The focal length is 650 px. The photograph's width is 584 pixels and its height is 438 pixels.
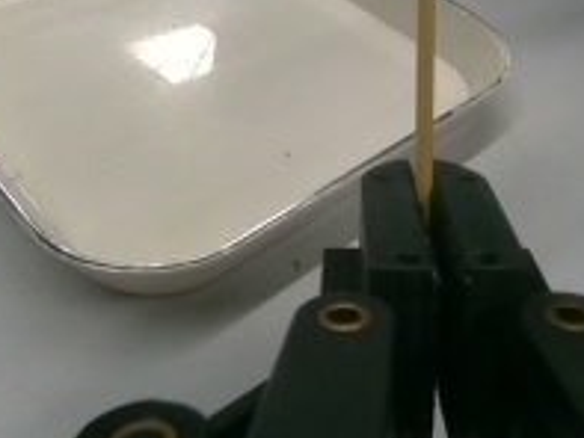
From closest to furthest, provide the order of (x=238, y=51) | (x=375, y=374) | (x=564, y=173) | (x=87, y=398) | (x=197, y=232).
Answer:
1. (x=375, y=374)
2. (x=87, y=398)
3. (x=197, y=232)
4. (x=564, y=173)
5. (x=238, y=51)

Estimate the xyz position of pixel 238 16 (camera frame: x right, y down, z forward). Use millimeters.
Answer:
(-18, -71, 224)

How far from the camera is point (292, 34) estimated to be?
0.220 metres

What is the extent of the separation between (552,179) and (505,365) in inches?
5.11

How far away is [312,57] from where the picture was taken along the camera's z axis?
8.31 inches

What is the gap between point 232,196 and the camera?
16.8cm

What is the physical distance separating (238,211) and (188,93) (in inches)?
1.93

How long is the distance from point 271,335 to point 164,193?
4.9 centimetres

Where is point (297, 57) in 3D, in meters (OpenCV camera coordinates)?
(0.002, -0.053, 0.210)

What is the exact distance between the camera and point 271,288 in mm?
152

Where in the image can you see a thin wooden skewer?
(425,45)

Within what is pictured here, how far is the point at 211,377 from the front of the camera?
13.7 centimetres

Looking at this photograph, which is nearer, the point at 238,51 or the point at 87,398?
the point at 87,398

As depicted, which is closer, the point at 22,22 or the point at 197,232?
the point at 197,232

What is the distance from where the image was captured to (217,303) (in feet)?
0.488

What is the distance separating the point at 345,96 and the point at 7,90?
0.322ft

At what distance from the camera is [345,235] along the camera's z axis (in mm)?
163

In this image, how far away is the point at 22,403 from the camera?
0.131 meters
